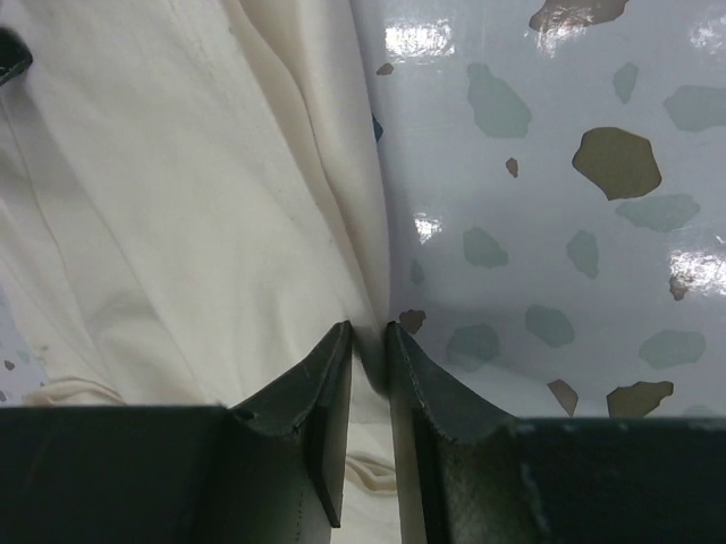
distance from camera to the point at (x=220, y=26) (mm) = 123
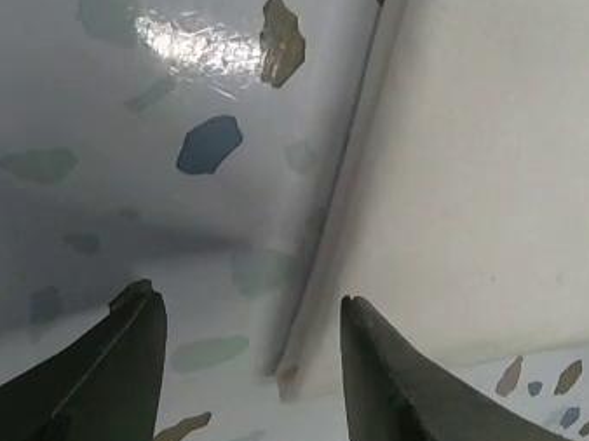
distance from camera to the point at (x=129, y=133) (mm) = 134
